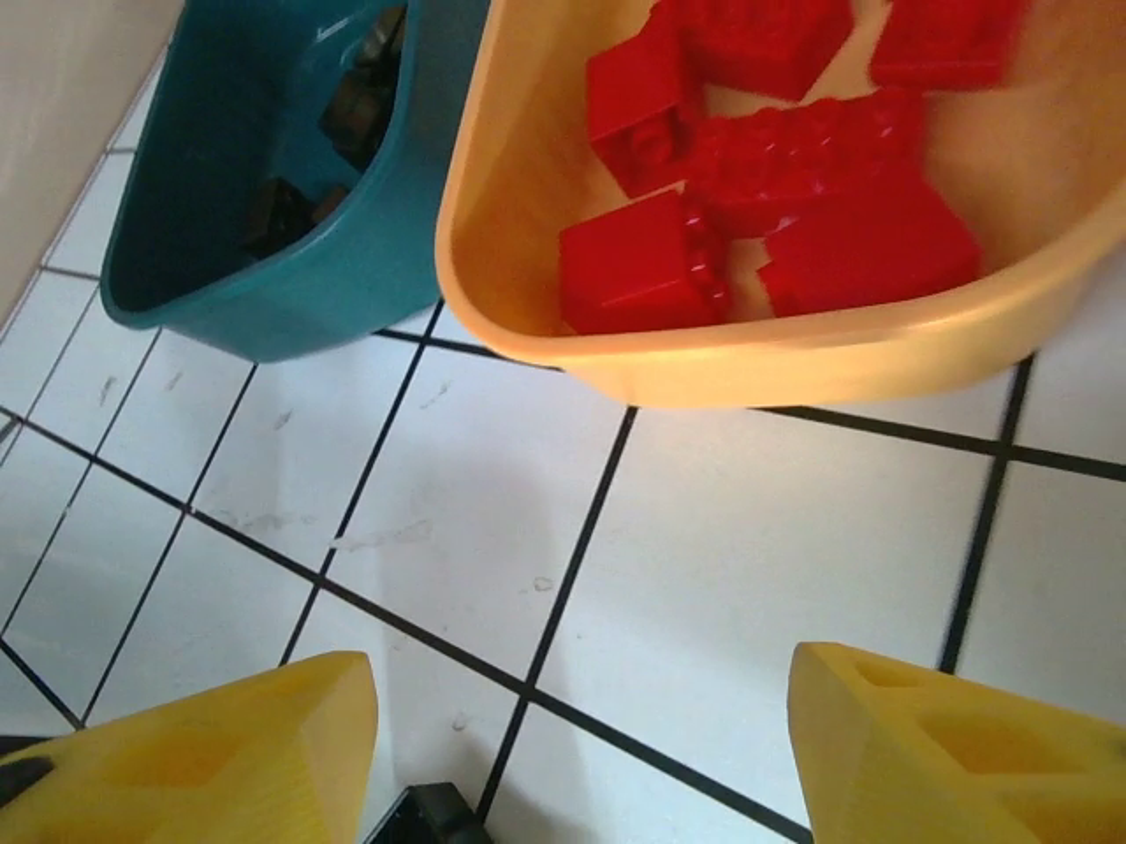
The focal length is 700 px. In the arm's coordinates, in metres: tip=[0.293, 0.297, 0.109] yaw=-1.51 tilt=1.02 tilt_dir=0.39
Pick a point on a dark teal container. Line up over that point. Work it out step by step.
Dark teal container: at (255, 69)
Where the gripper would land: (764, 726)
Offset right in the picture ≈ -0.218 m
Offset up in the picture ≈ 0.337 m
Picture right, in the arm's axes = (cos(yaw), sin(yaw)) = (cos(-1.51), sin(-1.51)) = (0.061, -0.998)
Picture up, in the arm's axes = (-sin(yaw), cos(yaw)) = (0.998, 0.061)
Move = offset right × picture right + offset up × picture up = -0.218 × (0.061, -0.998) + 0.337 × (0.998, 0.061) = (0.323, 0.238) m
Target = tip + move = (0.293, 0.297) + (0.323, 0.238) = (0.616, 0.535) m
Distance to move = √(0.323² + 0.238²) = 0.401 m
Lined up before the move (within 0.02 m)? 0.401 ≥ 0.02, so no
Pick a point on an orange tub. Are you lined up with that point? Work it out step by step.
Orange tub: at (1026, 157)
Where the gripper would land: (764, 726)
Offset right in the picture ≈ 0.091 m
Offset up in the picture ≈ 0.134 m
Picture right, in the arm's axes = (cos(yaw), sin(yaw)) = (cos(-1.51), sin(-1.51)) = (0.061, -0.998)
Picture up, in the arm's axes = (-sin(yaw), cos(yaw)) = (0.998, 0.061)
Move = offset right × picture right + offset up × picture up = 0.091 × (0.061, -0.998) + 0.134 × (0.998, 0.061) = (0.139, -0.083) m
Target = tip + move = (0.293, 0.297) + (0.139, -0.083) = (0.432, 0.214) m
Distance to move = √(0.139² + (-0.083)²) = 0.162 m
Lined up (within 0.02 m)? 0.162 ≥ 0.02, so no
